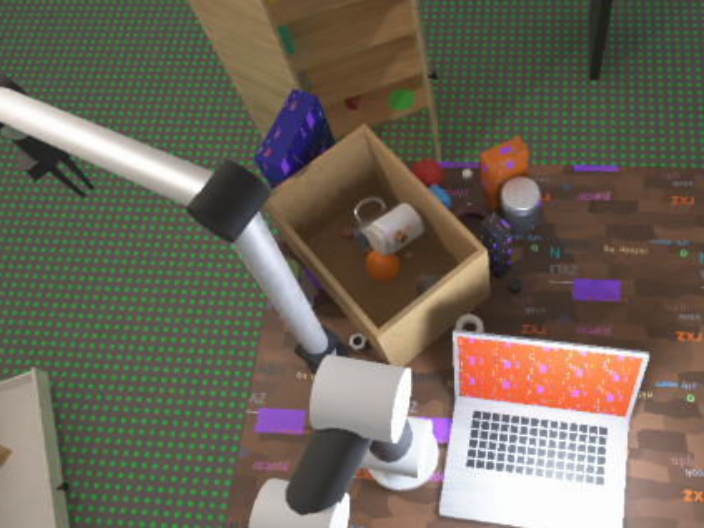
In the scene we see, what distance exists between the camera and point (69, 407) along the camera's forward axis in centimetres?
260.8

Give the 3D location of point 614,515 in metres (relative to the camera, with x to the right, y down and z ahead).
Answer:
(0.485, 0.465, 1.258)

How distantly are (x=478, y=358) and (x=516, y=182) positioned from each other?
0.404 metres

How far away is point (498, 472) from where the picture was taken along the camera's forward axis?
1336mm

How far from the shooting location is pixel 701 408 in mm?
1313

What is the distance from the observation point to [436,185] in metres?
1.583

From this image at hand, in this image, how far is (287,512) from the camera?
1029 mm

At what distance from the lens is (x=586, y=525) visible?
1.262 m

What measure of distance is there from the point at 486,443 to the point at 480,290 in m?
0.306

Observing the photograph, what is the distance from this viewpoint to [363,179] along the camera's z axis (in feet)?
5.244

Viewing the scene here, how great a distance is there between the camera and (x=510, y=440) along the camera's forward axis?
1355mm

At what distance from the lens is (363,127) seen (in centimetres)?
147.5

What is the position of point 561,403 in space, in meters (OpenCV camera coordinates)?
(0.405, 0.269, 1.338)

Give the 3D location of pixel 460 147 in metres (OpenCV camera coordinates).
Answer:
(0.417, -0.446, 2.737)
